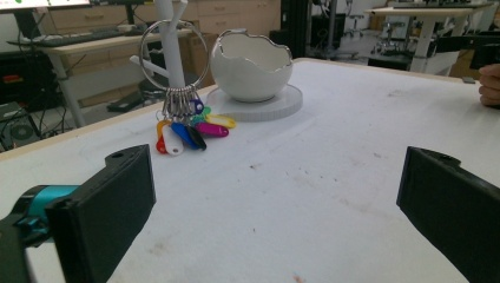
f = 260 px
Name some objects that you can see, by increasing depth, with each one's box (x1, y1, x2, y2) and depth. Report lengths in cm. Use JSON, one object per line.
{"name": "colorful key tag", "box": [156, 136, 167, 154], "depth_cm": 32.5}
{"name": "colorful key tag", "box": [185, 126, 206, 150], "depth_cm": 32.7}
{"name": "colorful key tag", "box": [171, 123, 199, 150], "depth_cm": 33.6}
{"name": "colorful key tag", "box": [162, 125, 184, 156], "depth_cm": 33.7}
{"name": "colorful key tag", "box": [195, 123, 229, 137], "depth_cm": 34.4}
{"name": "colorful key tag", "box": [190, 99, 204, 114], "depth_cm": 35.1}
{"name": "colorful key tag", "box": [157, 119, 171, 139], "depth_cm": 35.6}
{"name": "white ceramic bowl", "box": [210, 29, 292, 103], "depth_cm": 36.9}
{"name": "colorful key tag", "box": [205, 113, 236, 129], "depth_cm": 37.3}
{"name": "computer keyboard", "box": [33, 31, 124, 47], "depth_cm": 138.9}
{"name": "black computer tower", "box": [0, 51, 63, 112], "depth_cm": 200.6}
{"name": "office chair", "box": [344, 0, 364, 38], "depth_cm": 389.0}

